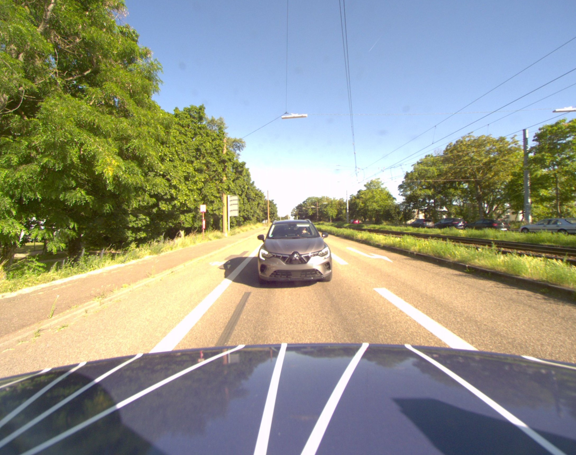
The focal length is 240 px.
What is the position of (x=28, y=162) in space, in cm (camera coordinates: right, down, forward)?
(-692, -172, 628)

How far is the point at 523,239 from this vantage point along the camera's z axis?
13585mm

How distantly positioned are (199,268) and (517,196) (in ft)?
124

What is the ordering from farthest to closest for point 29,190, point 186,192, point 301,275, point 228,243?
1. point 228,243
2. point 186,192
3. point 29,190
4. point 301,275

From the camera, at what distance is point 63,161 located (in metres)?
5.42

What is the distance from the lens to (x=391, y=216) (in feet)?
208

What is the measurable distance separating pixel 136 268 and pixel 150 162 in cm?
426

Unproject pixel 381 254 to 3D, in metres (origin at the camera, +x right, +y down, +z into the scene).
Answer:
(4.20, 1.24, 11.01)

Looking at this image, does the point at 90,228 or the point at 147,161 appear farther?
the point at 90,228

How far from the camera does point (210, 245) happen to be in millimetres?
17114

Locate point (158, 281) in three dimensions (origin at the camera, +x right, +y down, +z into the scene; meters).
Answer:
(-3.80, 1.56, 7.03)

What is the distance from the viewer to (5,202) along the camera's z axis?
5.85 metres

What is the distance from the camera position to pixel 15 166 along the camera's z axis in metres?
5.72

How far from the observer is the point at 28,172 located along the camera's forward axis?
5.80 m

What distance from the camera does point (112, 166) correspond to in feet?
18.2

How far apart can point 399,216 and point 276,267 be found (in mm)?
64201

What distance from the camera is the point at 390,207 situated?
6321 centimetres

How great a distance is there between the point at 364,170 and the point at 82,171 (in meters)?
23.4

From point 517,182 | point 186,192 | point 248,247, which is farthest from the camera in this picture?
point 517,182

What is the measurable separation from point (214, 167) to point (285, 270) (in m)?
19.8

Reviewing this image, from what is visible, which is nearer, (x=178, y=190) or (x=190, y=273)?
(x=190, y=273)

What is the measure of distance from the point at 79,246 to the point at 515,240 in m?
23.2
